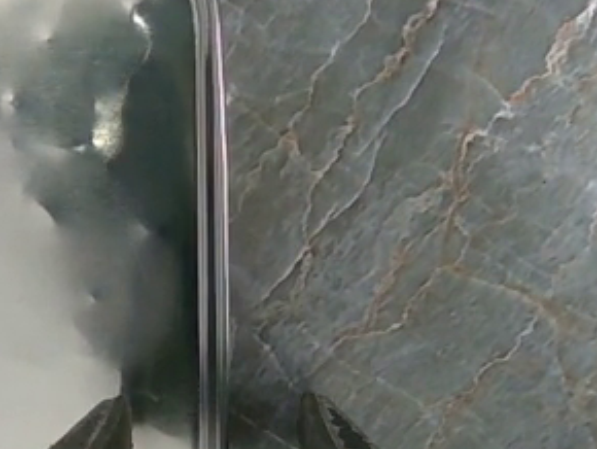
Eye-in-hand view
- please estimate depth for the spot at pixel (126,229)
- 5.7 inches.
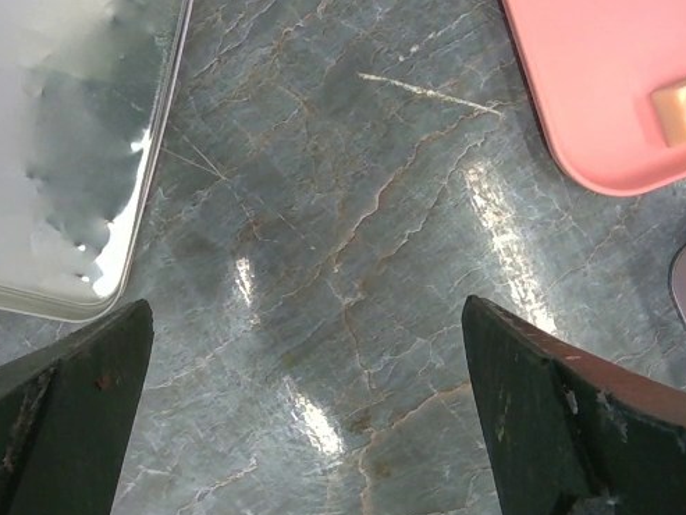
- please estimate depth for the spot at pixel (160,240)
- 9.5 inches.
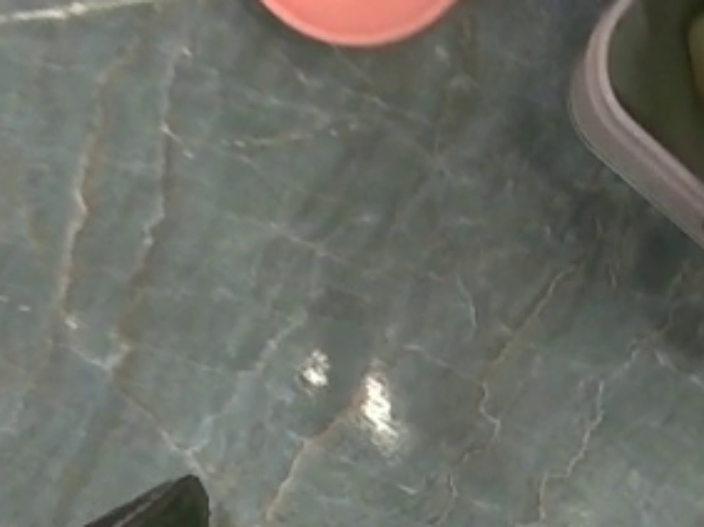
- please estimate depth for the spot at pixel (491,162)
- 11.3 inches.
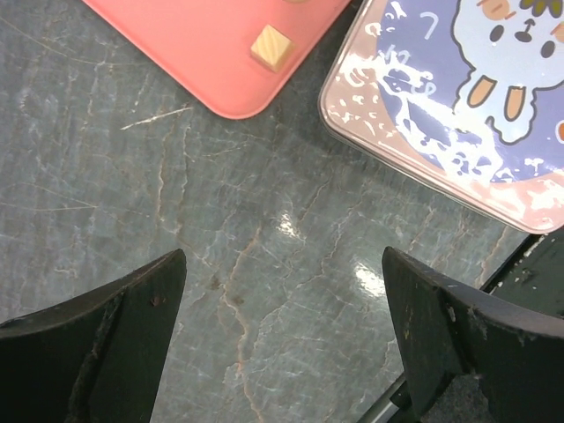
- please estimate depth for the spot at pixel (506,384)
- 2.6 inches.
